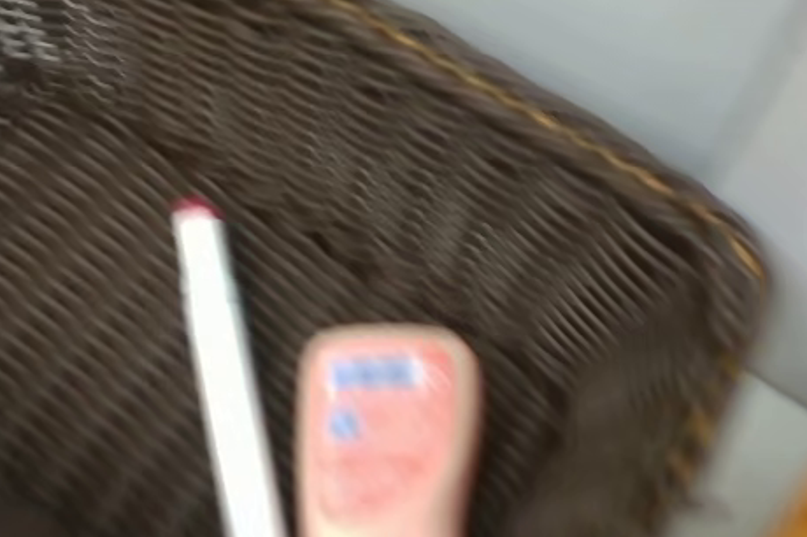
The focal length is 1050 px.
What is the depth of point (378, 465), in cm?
30.4
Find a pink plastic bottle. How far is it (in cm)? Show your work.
Location: (383, 471)
Endpoints: (296, 521), (463, 526)
Size in pixels = √((463 - 296)² + (526 - 521)²) = 167 px
Actual size ≈ 4.9 cm
Distance from the camera = focal length · actual size / size in pixels = 1050 · 4.9 / 167 = 30.8 cm
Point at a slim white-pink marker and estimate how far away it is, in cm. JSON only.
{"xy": [235, 436], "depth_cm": 33.1}
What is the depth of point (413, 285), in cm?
36.7
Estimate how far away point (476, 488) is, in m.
0.353
